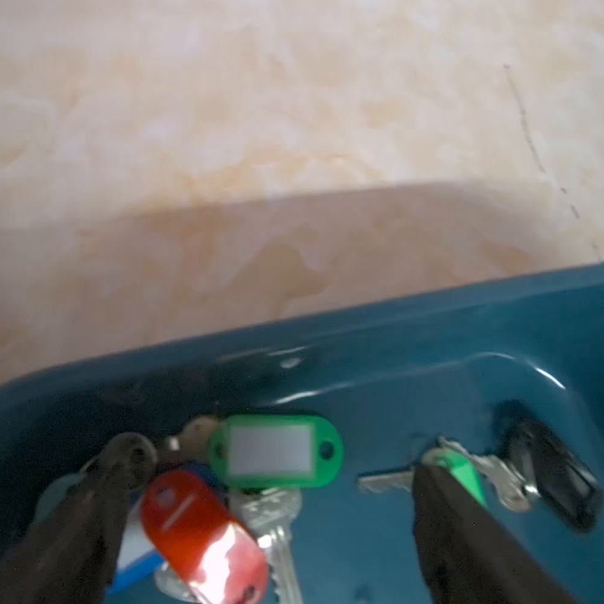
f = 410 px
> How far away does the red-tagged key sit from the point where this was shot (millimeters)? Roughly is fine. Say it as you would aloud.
one hundred thirty millimetres
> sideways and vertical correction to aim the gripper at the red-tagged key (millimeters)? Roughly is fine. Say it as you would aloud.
twenty millimetres to the left / forty-six millimetres down
